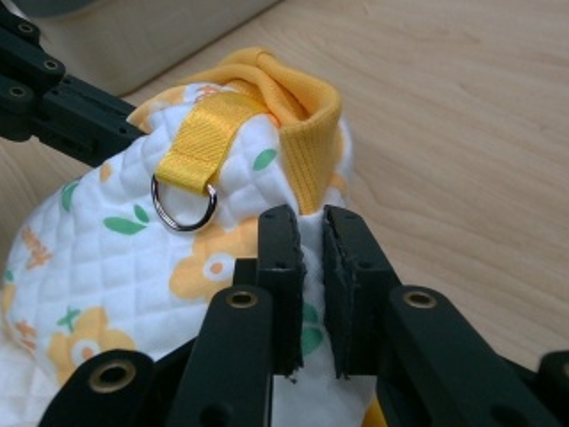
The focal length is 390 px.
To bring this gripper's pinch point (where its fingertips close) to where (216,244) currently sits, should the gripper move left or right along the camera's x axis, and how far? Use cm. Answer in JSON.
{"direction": "left", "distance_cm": 2.3}

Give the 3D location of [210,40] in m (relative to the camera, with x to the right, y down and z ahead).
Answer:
(-0.066, -0.156, 0.344)

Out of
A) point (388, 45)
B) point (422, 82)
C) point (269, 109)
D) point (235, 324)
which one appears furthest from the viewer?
point (388, 45)

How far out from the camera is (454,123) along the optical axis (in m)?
0.230

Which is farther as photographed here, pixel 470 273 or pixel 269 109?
pixel 470 273

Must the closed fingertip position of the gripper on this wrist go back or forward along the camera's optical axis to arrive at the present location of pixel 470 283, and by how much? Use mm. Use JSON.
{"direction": "forward", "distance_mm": 55}

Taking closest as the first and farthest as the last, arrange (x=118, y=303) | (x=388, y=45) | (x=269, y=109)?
(x=118, y=303), (x=269, y=109), (x=388, y=45)

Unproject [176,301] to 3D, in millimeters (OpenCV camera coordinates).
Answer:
(-26, 21, 92)

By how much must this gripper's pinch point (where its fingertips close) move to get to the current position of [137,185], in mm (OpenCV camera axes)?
(-49, -15, 2)

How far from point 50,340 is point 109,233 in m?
0.031

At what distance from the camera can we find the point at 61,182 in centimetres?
26.4

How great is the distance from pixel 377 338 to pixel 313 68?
0.838ft

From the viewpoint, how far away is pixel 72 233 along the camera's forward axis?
4.50 inches

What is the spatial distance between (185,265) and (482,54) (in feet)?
0.866

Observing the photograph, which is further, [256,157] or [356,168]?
[356,168]

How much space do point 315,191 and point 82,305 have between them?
70 millimetres

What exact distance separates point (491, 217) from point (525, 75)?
0.119 metres

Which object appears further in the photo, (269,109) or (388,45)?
(388,45)

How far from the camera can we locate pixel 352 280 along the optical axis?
7.6cm

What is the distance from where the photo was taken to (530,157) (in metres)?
0.204

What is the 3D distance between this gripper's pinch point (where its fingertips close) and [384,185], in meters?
0.111

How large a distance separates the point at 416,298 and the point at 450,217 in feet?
0.434

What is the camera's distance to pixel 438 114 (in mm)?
237

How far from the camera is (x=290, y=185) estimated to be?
0.106m

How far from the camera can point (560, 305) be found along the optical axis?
156 millimetres

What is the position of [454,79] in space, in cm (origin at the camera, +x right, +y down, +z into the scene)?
(11.1, -8.8, 25.6)

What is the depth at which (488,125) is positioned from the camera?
225mm
